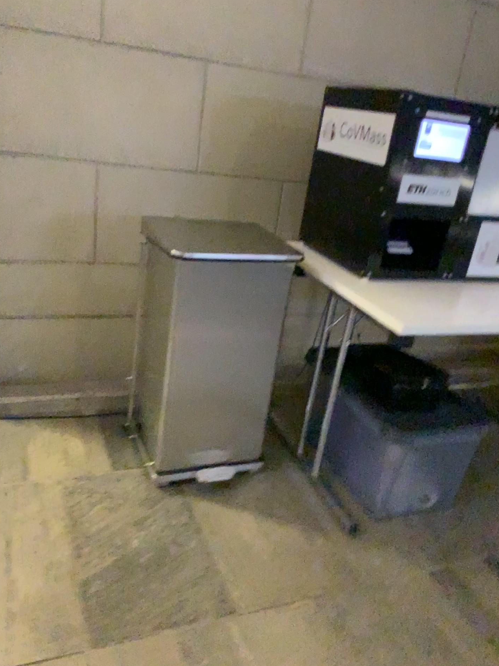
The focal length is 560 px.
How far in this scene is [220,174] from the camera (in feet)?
7.22

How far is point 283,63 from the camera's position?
2.12m

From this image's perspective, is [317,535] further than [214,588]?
Yes

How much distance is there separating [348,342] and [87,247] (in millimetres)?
1061

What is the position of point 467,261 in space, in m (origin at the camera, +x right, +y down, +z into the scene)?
(0.67, -0.22, 1.70)

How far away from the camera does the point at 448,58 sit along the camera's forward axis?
2.35 m

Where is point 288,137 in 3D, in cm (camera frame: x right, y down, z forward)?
(16, -79, 225)

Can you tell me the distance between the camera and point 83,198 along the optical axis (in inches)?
80.8

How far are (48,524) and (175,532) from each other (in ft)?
1.14

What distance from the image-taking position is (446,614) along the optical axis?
147 cm

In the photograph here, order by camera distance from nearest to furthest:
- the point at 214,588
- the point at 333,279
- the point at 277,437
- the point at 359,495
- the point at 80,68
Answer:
the point at 214,588 → the point at 333,279 → the point at 359,495 → the point at 80,68 → the point at 277,437

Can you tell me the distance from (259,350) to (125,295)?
32.3 inches

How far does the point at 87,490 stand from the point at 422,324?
1.09 metres

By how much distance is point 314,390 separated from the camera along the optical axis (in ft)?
6.50

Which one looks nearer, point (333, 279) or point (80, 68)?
point (333, 279)

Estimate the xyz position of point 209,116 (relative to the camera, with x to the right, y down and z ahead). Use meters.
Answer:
(-0.15, -0.82, 2.10)

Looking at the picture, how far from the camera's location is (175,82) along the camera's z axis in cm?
201

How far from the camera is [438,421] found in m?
1.75

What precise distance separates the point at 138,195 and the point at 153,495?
3.63 feet

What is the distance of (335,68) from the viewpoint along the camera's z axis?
7.21 feet

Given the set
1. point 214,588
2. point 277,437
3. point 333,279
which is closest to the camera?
point 214,588

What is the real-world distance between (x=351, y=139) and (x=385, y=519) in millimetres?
1174

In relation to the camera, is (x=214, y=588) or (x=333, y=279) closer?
(x=214, y=588)
